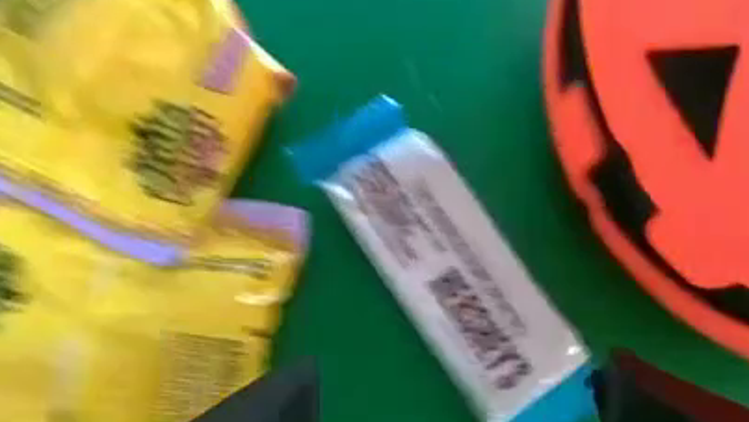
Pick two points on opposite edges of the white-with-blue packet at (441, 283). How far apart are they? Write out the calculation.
Real size ≈ 3.0 cm
Opposite edges: (404, 309), (506, 241)
Size in the image = √((506 - 404)² + (309 - 241)²) = 123 px
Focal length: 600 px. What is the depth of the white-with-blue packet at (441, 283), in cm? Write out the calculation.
Depth = focal length · real size / size in the image = 600 · 3.0 / 123 = 14.6 cm
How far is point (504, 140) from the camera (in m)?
0.166
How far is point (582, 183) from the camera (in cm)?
13.6
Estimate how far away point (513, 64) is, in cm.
17.3
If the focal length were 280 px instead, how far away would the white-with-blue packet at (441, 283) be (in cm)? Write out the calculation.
Depth = focal length · real size / size in the image = 280 · 3.0 / 123 = 6.8 cm
